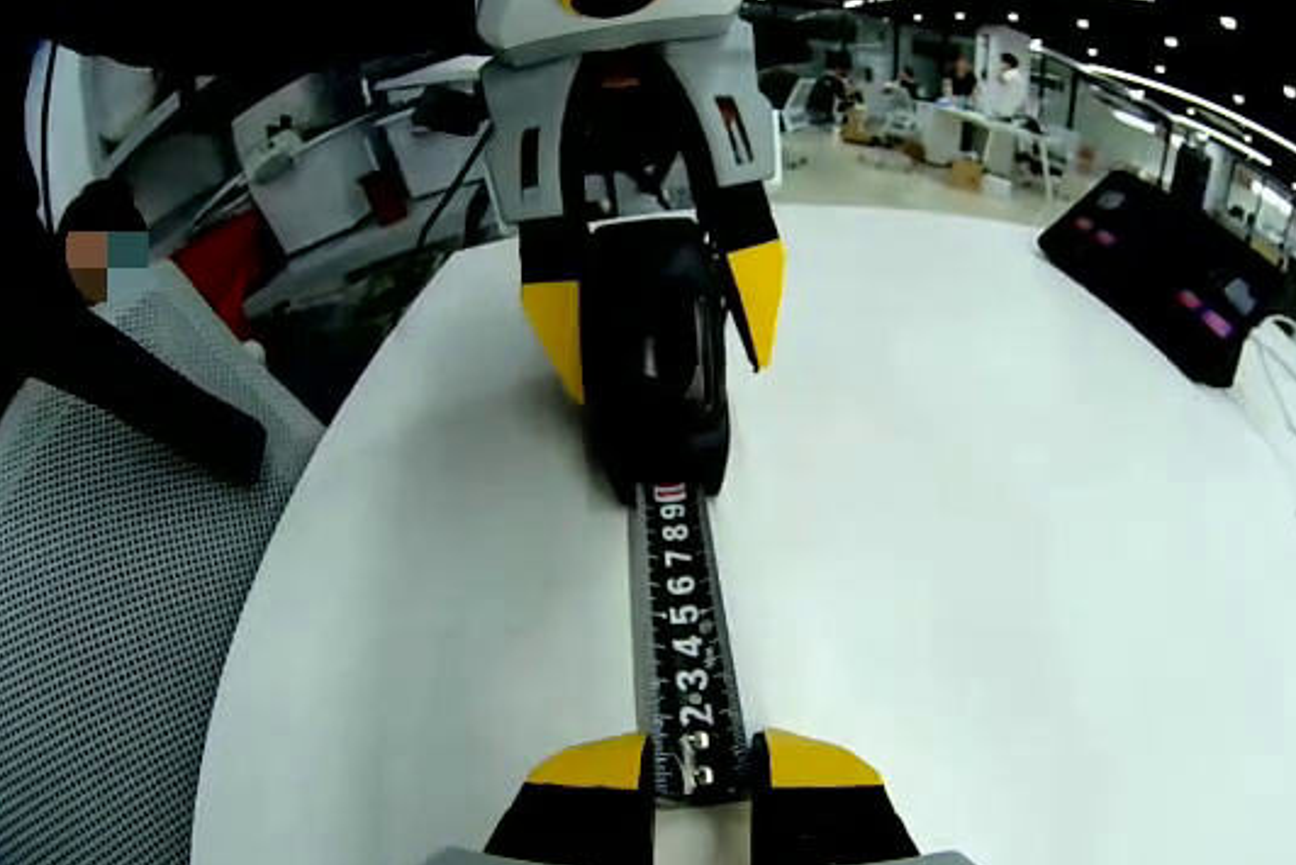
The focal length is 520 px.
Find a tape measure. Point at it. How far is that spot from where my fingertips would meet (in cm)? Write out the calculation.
Where the fingertips would meet: pixel (721, 714), depth ≈ 12.5 cm
Tape measure: pixel (685, 668), depth ≈ 13.2 cm
Ahead = object depth - fingertip depth = 13.2 - 12.5 = 0.7 cm
Right of the fingertips ≈ -0.9 cm
Down from the fingertips ≈ -1.1 cm
Total distance = sqrt(ahead^2 + right^2 + down^2) = sqrt(0.7^2 + (-0.9)^2 + (-1.1)^2) = 1.6 cm
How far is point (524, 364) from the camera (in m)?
0.272
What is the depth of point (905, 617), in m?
0.145
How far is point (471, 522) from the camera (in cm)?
19.0
